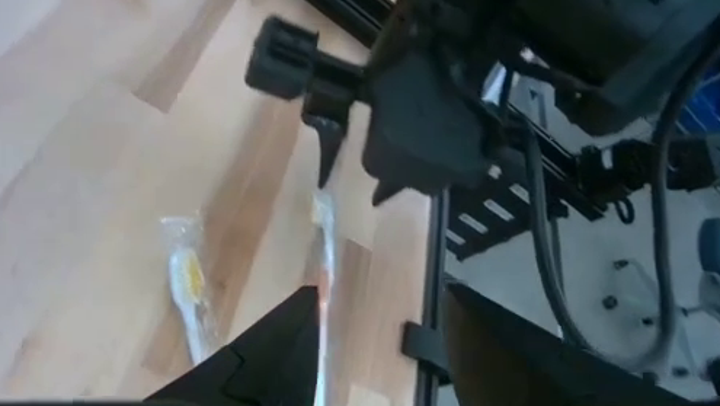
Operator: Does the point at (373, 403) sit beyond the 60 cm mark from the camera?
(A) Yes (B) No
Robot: B
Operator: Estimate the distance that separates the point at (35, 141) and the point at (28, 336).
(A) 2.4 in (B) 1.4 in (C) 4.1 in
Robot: C
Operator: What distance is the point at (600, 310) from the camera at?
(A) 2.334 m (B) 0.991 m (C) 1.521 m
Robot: A
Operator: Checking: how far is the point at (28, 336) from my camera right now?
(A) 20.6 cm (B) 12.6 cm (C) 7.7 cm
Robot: A
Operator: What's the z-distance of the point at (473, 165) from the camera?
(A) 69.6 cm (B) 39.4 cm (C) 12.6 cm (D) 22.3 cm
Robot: D
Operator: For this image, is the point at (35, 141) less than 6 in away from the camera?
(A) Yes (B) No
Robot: B
